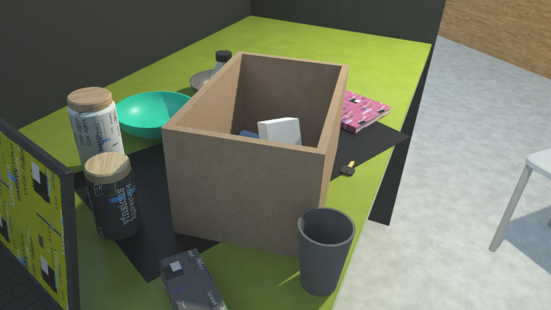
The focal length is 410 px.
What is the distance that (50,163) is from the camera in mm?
388

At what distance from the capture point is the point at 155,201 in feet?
2.122

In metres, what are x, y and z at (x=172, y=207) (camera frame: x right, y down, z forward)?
(-0.141, 0.072, 0.566)

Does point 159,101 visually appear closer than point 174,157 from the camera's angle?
No

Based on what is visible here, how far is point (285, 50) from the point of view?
1283mm

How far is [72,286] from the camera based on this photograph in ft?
1.406

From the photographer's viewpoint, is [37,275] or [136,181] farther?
[136,181]

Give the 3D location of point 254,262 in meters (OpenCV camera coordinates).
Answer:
(-0.028, 0.143, 0.552)

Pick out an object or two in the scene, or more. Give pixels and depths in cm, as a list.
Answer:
- cup (322, 257): 46.2 cm
- cube (280, 130): 59.0 cm
- jar (112, 195): 52.7 cm
- key (348, 169): 73.8 cm

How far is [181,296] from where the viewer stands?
45.5 cm

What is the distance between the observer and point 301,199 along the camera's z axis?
1.658 feet

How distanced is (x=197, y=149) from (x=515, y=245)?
5.701 feet

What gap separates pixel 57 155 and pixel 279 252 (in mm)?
458

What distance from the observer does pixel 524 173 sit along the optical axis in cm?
152.4

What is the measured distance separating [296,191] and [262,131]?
5.48 inches

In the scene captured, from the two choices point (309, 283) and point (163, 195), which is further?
point (163, 195)

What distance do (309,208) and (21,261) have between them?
1.178 ft

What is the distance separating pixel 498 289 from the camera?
5.147ft
